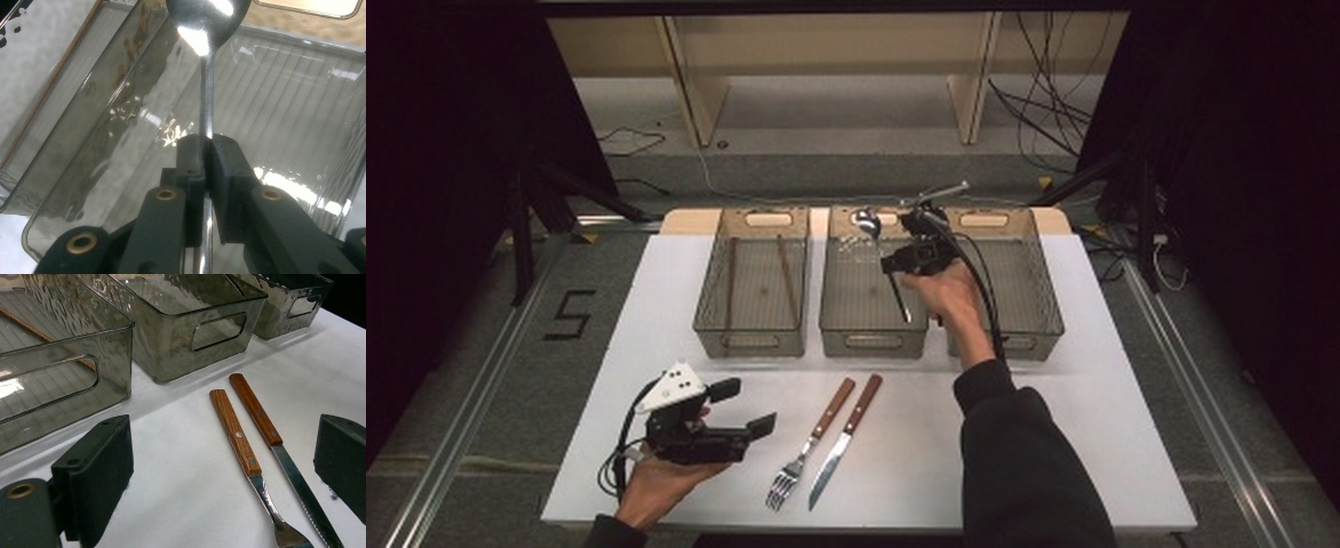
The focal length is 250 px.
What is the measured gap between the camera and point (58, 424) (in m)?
0.20

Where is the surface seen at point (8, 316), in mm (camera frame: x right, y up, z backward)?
(-198, 108, -300)

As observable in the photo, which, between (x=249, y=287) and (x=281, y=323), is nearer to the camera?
(x=249, y=287)

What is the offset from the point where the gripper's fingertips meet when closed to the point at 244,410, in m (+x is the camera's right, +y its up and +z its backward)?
(0.044, 0.008, -0.140)

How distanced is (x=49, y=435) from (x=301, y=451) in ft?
0.71

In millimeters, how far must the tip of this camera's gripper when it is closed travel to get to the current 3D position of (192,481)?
91

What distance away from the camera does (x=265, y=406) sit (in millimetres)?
261

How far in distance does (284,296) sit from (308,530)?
0.918 feet

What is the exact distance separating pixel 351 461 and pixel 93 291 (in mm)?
226

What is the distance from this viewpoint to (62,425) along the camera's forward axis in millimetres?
203

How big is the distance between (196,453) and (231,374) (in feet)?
0.42

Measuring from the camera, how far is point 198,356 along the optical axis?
0.878 ft

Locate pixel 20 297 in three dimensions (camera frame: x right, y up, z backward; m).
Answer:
(-0.209, 0.147, -0.338)

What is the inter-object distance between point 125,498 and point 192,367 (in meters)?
0.16

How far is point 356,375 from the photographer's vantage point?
13.31 inches

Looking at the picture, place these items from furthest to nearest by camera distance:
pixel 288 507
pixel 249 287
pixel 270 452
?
pixel 249 287, pixel 270 452, pixel 288 507

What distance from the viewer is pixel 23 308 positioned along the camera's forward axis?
0.32 meters

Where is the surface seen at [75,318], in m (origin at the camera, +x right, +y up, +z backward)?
(-0.110, 0.096, -0.267)

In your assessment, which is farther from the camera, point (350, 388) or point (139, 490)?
point (350, 388)

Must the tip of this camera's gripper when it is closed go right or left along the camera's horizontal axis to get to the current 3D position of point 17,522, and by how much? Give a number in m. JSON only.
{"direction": "left", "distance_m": 0.053}

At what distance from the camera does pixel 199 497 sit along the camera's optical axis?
181 millimetres

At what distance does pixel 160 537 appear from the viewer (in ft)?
0.52

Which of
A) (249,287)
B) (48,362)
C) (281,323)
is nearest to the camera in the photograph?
(48,362)

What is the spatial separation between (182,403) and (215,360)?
8.3 centimetres

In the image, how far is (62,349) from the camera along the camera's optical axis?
0.16m

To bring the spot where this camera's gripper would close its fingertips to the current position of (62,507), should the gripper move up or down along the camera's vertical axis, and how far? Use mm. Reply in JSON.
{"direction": "down", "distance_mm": 17}

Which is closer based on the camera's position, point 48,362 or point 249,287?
point 48,362
